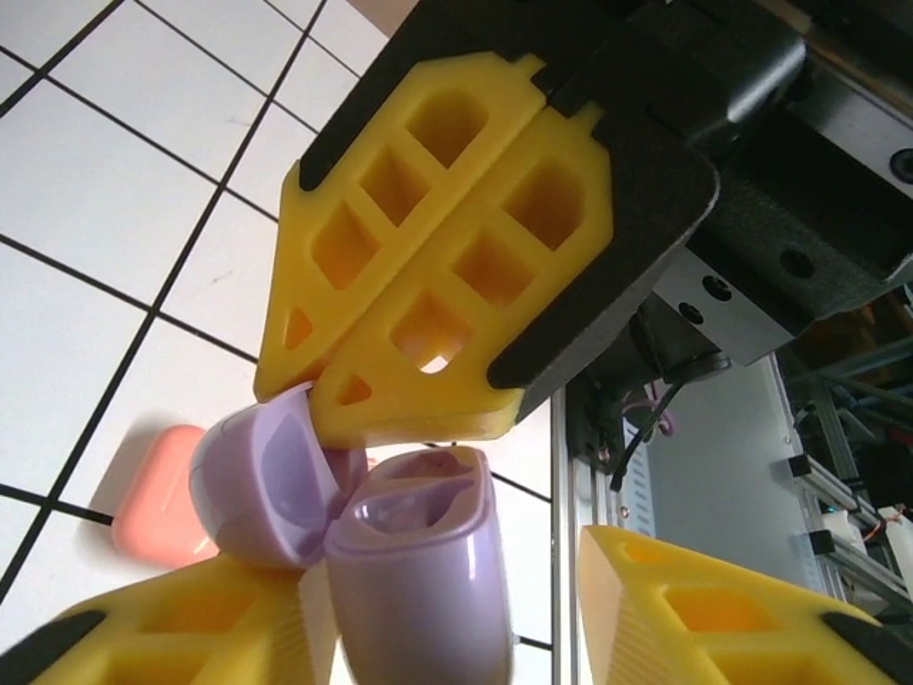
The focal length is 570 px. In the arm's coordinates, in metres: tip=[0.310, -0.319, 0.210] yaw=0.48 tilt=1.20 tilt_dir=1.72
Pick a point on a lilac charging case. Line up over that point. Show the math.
Lilac charging case: at (421, 572)
Where the gripper would land: (128, 657)
Offset right in the picture ≈ -0.025 m, after correcting for the viewing angle (in raw pixels, the point is right of the landing spot)
Offset up in the picture ≈ -0.011 m, after correcting for the viewing angle (in raw pixels, the point is above the landing spot)
Picture right, in the arm's axes = (cos(yaw), sin(yaw)) = (cos(0.48), sin(0.48)) = (0.887, 0.462)
Picture up, in the arm's axes = (-sin(yaw), cos(yaw)) = (-0.462, 0.887)
Move = offset right × picture right + offset up × picture up = -0.025 × (0.887, 0.462) + (-0.011) × (-0.462, 0.887) = (-0.017, -0.021) m
Target = tip + move = (0.310, -0.319) + (-0.017, -0.021) = (0.293, -0.340) m
Distance to move = √((-0.017)² + (-0.021)²) = 0.027 m
Lined up before the move (within 0.02 m)? 0.027 ≥ 0.02, so no
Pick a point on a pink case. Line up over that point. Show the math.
Pink case: at (150, 493)
Where the gripper would land: (128, 657)
Offset right in the picture ≈ -0.016 m, after correcting for the viewing angle (in raw pixels, the point is right of the landing spot)
Offset up in the picture ≈ 0.057 m
Picture right, in the arm's axes = (cos(yaw), sin(yaw)) = (cos(0.48), sin(0.48)) = (0.887, 0.462)
Picture up, in the arm's axes = (-sin(yaw), cos(yaw)) = (-0.462, 0.887)
Move = offset right × picture right + offset up × picture up = -0.016 × (0.887, 0.462) + 0.057 × (-0.462, 0.887) = (-0.041, 0.043) m
Target = tip + move = (0.310, -0.319) + (-0.041, 0.043) = (0.269, -0.276) m
Distance to move = √((-0.041)² + 0.043²) = 0.059 m
Lined up before the move (within 0.02 m)? 0.059 ≥ 0.02, so no
